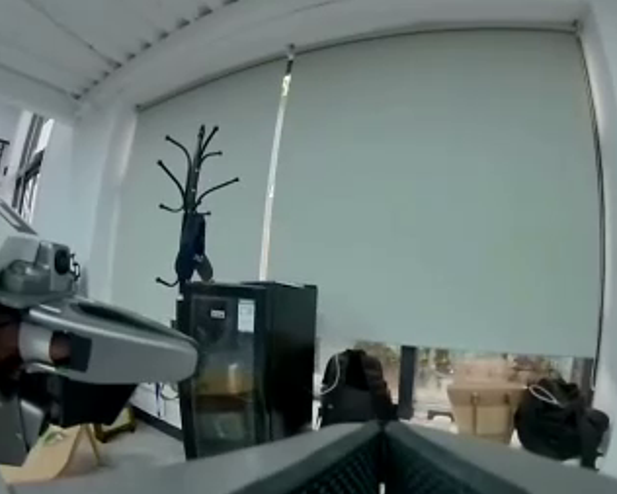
Input: The spot at (x=573, y=118) — depth?
Output: Around 1.05m.
Input: camera to the spot at (x=444, y=303) distance pls
Output: Around 1.26m.
Input: What distance separates the spot at (x=209, y=217) from the camera?
Output: Around 2.06m.
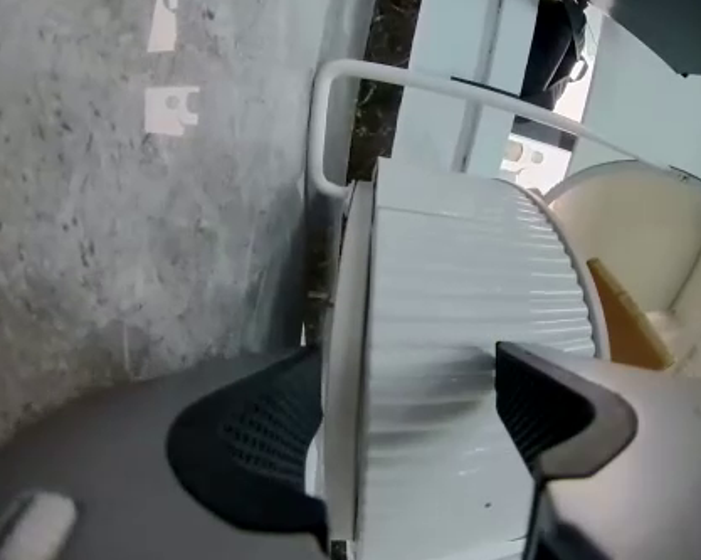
Input: The spot at (x=427, y=7) — depth?
Output: Around 0.35m.
Input: camera to the spot at (x=639, y=133) distance pls
Output: Around 0.51m.
Input: What distance separates the spot at (x=626, y=56) from the camera?
Output: Around 0.35m.
